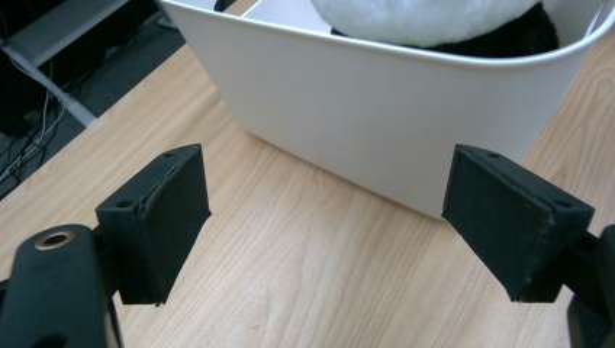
Operator: What distance is the surface at (x=441, y=222) from the camera at (mm)?
Robot: 230 mm
Operator: The surface at (x=441, y=222) to the surface at (x=196, y=283), how far (mm)?
Robot: 193 mm
Operator: camera to the surface at (x=34, y=116) distance pls
I need it in mm.
Robot: 1516 mm
